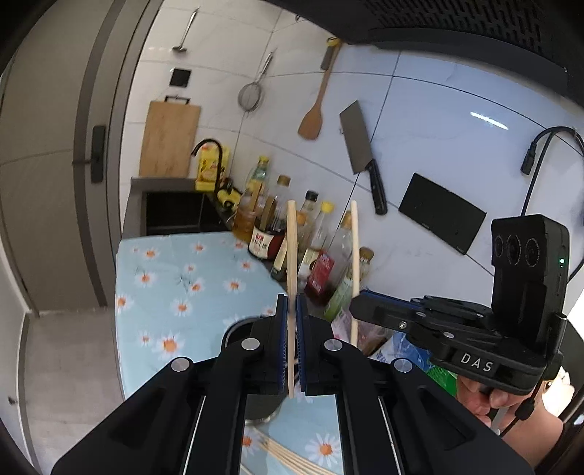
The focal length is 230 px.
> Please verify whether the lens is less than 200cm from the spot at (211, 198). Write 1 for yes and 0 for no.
1
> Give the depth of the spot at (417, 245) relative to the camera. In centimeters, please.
41.2cm
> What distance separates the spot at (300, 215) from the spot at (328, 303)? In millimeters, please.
230mm
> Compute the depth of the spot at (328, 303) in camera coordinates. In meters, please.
0.550m
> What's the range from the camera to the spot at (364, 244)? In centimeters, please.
52.1cm
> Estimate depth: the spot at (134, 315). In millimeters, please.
369mm
